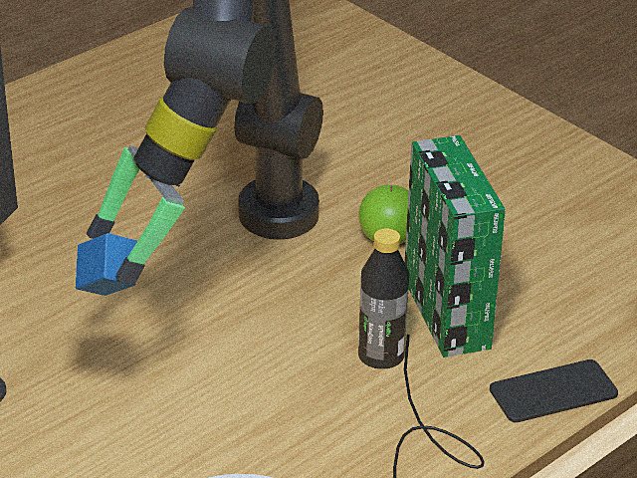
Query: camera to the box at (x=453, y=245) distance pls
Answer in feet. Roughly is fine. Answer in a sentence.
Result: The box at (x=453, y=245) appears at a camera distance of 7 ft.
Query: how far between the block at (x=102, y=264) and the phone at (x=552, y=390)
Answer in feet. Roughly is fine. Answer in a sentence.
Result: The distance of the block at (x=102, y=264) from the phone at (x=552, y=390) is about 2 ft.
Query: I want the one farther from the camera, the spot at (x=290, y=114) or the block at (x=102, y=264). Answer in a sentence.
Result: Comparing the block at (x=102, y=264) and the spot at (x=290, y=114), the more distant object is the spot at (x=290, y=114).
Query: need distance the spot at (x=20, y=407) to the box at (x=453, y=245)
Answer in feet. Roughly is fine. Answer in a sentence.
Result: In the real scene, the spot at (x=20, y=407) and the box at (x=453, y=245) are separated by 2 ft, point to point.
